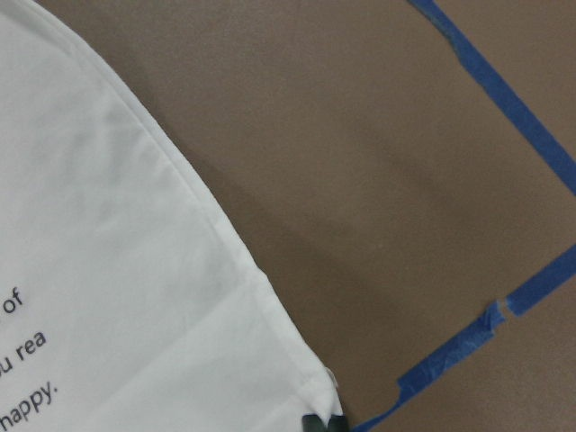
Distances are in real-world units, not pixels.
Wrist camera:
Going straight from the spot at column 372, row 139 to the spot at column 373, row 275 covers 6.4 centimeters.
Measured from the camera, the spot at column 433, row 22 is 20.0 centimeters away.
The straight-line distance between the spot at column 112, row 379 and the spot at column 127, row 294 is 3.9 centimeters.
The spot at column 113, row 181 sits 20.5 centimeters from the camera.
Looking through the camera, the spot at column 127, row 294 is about 19.8 centimeters away.
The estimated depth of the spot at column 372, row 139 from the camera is 19.7 centimeters.
